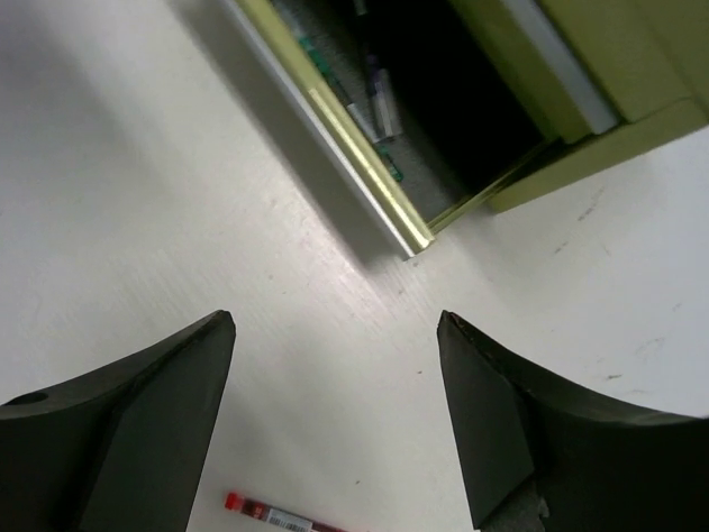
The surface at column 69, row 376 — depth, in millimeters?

277 millimeters

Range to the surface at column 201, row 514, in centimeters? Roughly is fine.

28 centimeters

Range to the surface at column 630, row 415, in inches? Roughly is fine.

3 inches

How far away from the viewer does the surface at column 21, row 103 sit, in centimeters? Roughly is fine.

29 centimeters

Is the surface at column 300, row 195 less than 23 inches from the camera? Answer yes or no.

Yes

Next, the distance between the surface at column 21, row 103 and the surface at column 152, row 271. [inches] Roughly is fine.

5 inches

